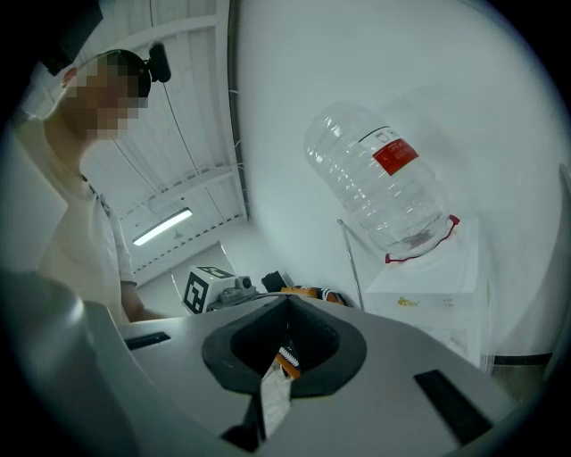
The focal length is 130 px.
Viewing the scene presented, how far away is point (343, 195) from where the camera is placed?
0.348 metres

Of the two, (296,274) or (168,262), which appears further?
(168,262)

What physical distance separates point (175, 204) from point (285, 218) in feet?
7.076

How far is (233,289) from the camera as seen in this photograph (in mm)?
178

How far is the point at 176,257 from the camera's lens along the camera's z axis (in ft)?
10.420

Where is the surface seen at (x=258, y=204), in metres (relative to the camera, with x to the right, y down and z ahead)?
(-0.511, -0.448, 2.370)

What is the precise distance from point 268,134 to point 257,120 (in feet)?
0.796

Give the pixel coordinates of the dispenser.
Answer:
[438, 286]

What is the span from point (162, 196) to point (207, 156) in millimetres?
979

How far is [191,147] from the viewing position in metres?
1.455

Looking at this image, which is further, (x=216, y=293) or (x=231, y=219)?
(x=231, y=219)

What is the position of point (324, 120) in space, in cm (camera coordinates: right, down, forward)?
(9.7, -28.4, 28.6)

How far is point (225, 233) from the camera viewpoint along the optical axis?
145.29 inches

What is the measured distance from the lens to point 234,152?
1.745 metres

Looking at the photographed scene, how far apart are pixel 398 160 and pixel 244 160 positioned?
2.097 meters

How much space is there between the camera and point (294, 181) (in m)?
1.026

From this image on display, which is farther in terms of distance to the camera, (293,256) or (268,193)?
(293,256)

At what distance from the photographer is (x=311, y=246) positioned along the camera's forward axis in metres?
1.279
